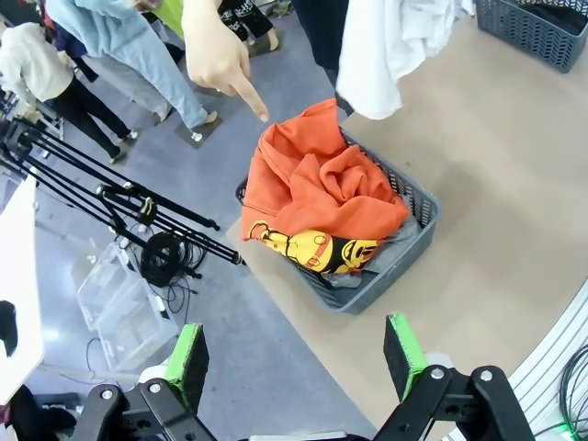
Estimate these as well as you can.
In camera coordinates, the spot at (236, 99) has a depth of 2.3 m.
The range from the camera to the spot at (122, 56) is 1.5 m.
Of the pair the spot at (548, 117) and the spot at (39, 277), the one farther out is the spot at (39, 277).
The distance between the lens and the spot at (298, 258) is 0.5 m.
In this photo, of the spot at (275, 61) and the spot at (271, 289), the one closer to the camera is the spot at (271, 289).
